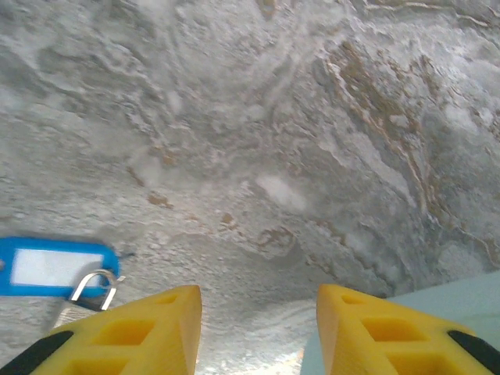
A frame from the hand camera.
From the fingertips, the distance to the small padlock comes to 7.9 cm.
